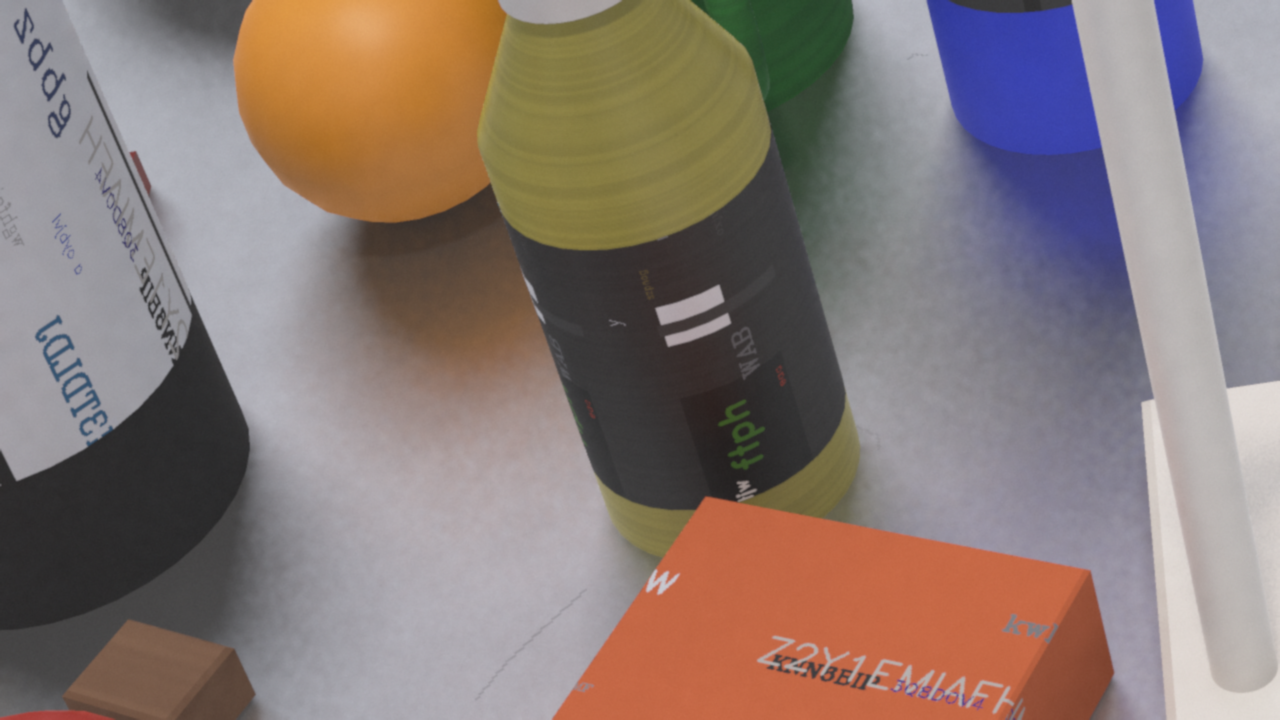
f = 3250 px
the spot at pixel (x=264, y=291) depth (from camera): 78.4 centimetres.
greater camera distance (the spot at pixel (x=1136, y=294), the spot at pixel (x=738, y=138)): The spot at pixel (x=738, y=138).
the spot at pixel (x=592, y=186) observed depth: 60.9 centimetres.
